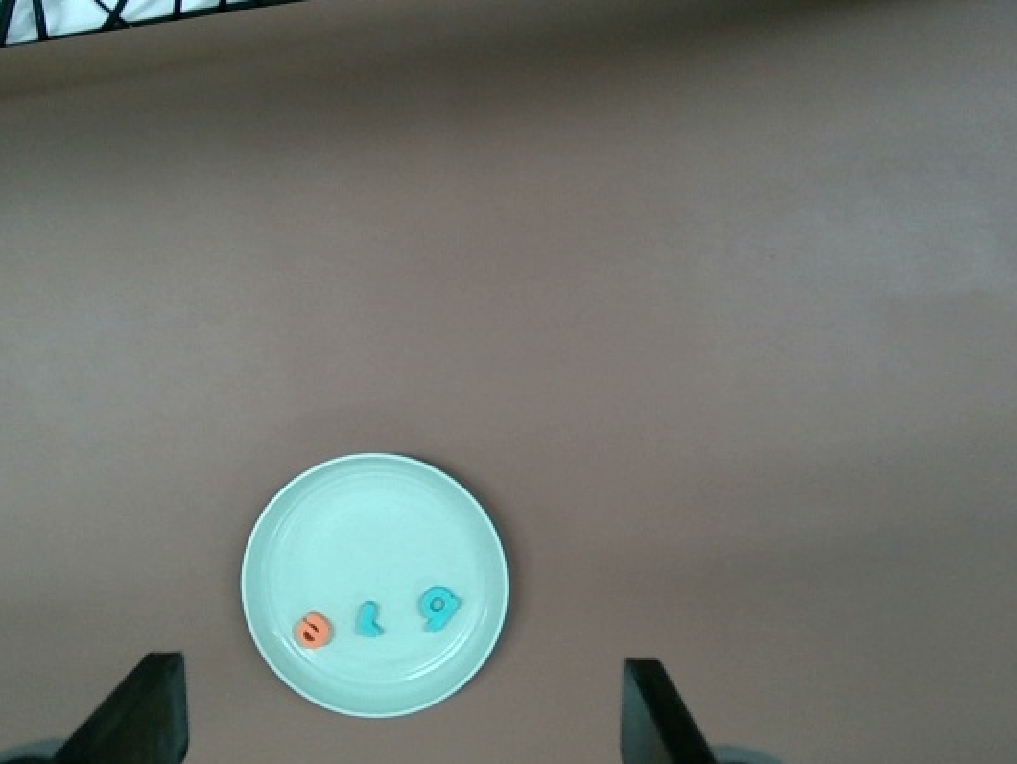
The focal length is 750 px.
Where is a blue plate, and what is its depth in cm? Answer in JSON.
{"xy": [375, 588], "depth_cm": 57.2}
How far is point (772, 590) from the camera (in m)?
0.567
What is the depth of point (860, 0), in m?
0.554
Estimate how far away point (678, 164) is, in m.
0.560
